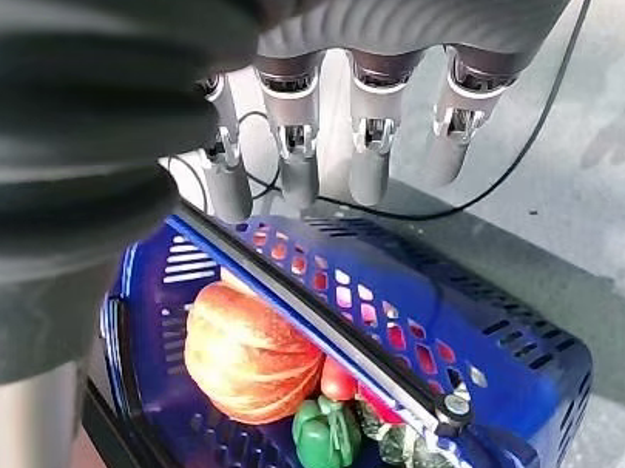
Am I right that the spot at (x=212, y=139) is closer to the camera than the spot at (x=536, y=232), or not?
Yes
Am I right that the spot at (x=270, y=298) is closer to the camera than the spot at (x=608, y=230), or not?
Yes
depth from camera for the spot at (x=610, y=213)
48.4 cm
20 cm: is the spot at (x=321, y=411) farther than that from the camera?
Yes
depth from camera for the spot at (x=224, y=320)
44.0 cm
